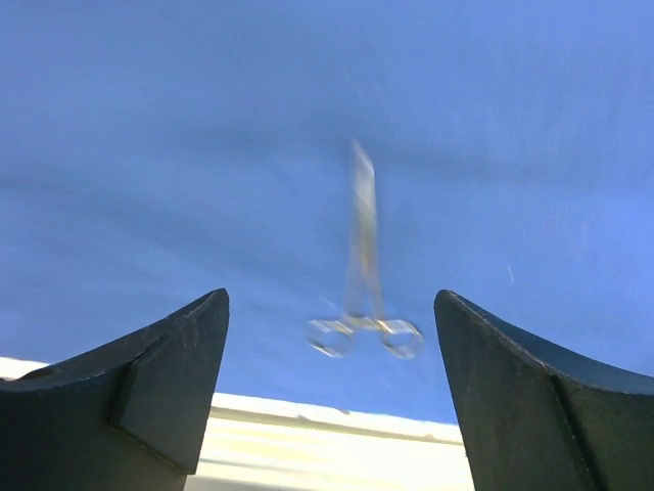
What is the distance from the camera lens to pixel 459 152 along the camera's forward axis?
22.4 centimetres

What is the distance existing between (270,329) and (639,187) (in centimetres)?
25.0

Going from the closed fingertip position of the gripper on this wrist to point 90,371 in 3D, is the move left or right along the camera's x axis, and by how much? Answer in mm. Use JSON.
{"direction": "left", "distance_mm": 44}

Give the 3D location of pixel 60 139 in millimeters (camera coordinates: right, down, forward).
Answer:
(-161, -66, 233)

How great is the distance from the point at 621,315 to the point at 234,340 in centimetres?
27.3

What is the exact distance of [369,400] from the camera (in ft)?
1.08

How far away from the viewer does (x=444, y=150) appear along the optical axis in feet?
0.73

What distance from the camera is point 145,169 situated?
0.783 feet

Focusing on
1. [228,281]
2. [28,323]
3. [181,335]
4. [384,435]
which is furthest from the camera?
[384,435]

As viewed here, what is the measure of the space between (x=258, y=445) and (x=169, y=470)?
12.18 inches

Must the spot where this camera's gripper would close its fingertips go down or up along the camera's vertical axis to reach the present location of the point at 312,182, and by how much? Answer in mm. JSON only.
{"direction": "up", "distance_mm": 58}

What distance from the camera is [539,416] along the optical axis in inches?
2.92

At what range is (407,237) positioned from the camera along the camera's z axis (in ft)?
0.82

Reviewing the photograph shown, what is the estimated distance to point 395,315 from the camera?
28.1 centimetres

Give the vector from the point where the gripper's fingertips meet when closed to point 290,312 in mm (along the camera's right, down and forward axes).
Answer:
(-30, 25, 137)

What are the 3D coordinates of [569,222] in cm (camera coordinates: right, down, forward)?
(14.1, -1.8, 23.9)

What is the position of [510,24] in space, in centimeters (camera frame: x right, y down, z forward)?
(8.5, -11.0, 19.2)

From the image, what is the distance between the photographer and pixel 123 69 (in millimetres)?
212

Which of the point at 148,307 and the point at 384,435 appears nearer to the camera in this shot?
the point at 148,307

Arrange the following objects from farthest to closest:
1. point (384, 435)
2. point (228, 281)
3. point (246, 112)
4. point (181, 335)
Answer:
point (384, 435) > point (228, 281) > point (246, 112) > point (181, 335)

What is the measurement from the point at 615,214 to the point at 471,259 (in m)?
0.09

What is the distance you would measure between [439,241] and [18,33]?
0.842 feet

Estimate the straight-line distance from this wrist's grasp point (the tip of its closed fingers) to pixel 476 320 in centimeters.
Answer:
5.6

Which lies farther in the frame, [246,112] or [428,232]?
[428,232]

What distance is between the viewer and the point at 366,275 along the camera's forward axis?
26.5 centimetres

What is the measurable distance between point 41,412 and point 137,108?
20.8cm
